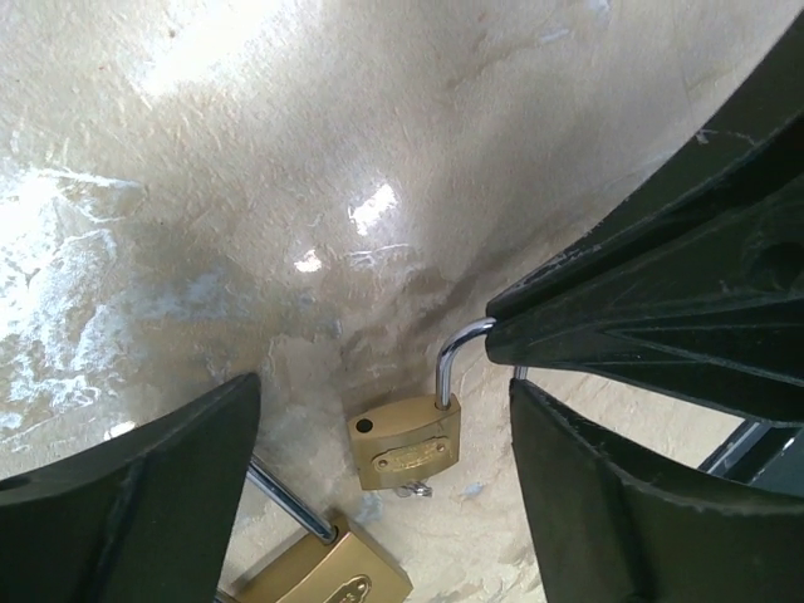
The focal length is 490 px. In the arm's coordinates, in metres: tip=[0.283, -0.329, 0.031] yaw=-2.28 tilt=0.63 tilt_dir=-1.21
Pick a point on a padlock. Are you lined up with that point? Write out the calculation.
Padlock: at (406, 440)
Spot straight below the gripper: (367, 364)
Error right in the picture ≈ 0.008 m
Error up in the picture ≈ -0.020 m
Picture right, in the arm's axes = (cos(yaw), sin(yaw)) = (cos(-2.28), sin(-2.28)) = (-0.651, -0.759)
Picture up, in the arm's axes = (-sin(yaw), cos(yaw)) = (0.759, -0.651)
Move = error right × picture right + error up × picture up = 0.008 × (-0.651, -0.759) + (-0.020) × (0.759, -0.651) = (-0.020, 0.007) m
Goal = tip + move = (0.283, -0.329) + (-0.020, 0.007) = (0.263, -0.322) m
Distance to move = √((-0.020)² + 0.007²) = 0.021 m
Lined up (within 0.02 m)? 0.021 ≥ 0.02, so no
